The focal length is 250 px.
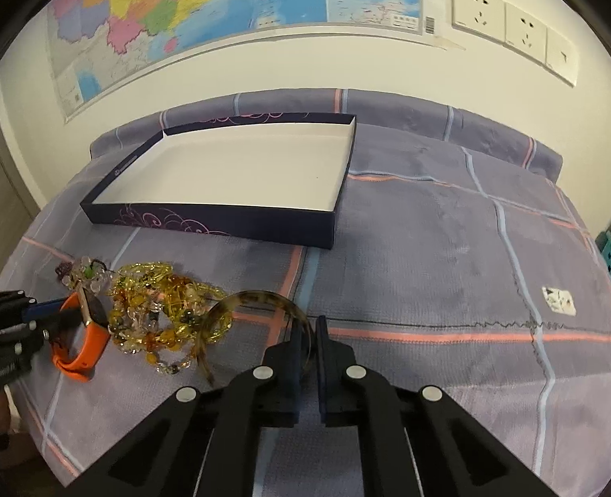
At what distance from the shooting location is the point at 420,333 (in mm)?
117

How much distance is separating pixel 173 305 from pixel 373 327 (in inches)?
4.56

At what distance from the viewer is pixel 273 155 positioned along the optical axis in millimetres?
252

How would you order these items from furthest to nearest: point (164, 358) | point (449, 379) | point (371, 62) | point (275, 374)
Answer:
point (371, 62), point (164, 358), point (449, 379), point (275, 374)

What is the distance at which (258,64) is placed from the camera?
307 mm

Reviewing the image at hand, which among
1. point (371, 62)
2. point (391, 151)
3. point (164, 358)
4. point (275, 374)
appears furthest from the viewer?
point (371, 62)

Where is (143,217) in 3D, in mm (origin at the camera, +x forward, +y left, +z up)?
(184, 144, 30)

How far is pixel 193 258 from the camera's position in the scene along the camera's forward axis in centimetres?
16.6

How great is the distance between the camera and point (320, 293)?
0.14 meters

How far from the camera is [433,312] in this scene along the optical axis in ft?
0.41

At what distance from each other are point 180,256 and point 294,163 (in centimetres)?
14.1

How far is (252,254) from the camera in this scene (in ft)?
0.54

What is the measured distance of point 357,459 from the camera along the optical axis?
0.08 meters

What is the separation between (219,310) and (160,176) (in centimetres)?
22.3

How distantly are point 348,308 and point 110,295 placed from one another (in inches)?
7.04

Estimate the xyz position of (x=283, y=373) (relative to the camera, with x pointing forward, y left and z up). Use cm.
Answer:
(7.7, 0.8, -4.3)

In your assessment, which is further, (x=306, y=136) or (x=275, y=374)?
(x=306, y=136)

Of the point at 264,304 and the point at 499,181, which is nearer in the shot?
the point at 264,304

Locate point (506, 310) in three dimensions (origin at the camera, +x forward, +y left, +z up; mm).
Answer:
(116, -131, -37)

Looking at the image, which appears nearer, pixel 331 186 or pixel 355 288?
pixel 355 288

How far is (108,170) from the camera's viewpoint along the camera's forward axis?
0.31 metres

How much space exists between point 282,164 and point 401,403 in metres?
0.23

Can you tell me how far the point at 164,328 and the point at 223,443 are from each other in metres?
0.11
